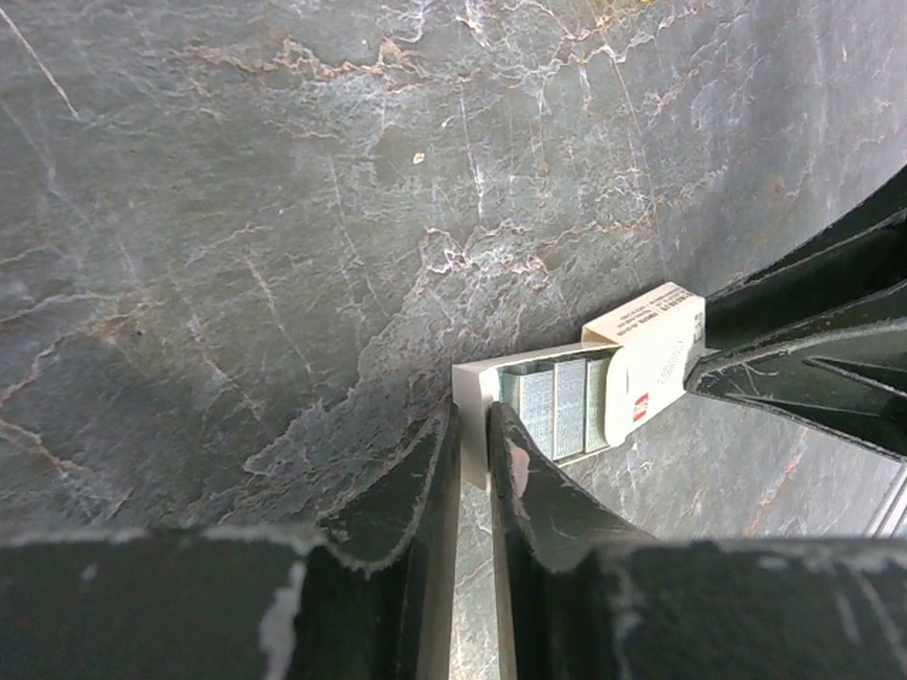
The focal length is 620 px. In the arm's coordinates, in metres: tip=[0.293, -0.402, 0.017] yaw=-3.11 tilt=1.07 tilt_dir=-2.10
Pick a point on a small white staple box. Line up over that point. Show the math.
Small white staple box: pixel (652, 332)
Where the gripper would land: (452, 414)
Offset right in the picture: about 0.063 m
Offset up in the picture: about 0.020 m
Picture right, in the arm's axes = (cos(yaw), sin(yaw)) = (cos(-3.11), sin(-3.11)) = (-1.000, -0.032)
Picture up, in the arm's axes = (-sin(yaw), cos(yaw)) = (0.032, -1.000)
Move = offset right * picture right + offset up * picture up = 0.063 * (-1.000, -0.032) + 0.020 * (0.032, -1.000) = (-0.062, -0.022) m
Goal = tip + move = (0.293, -0.402) + (-0.062, -0.022) = (0.231, -0.424) m
Distance to move = sqrt((-0.062)^2 + (-0.022)^2) = 0.066 m
Already lined up (within 0.02 m)? 0.066 >= 0.02, so no
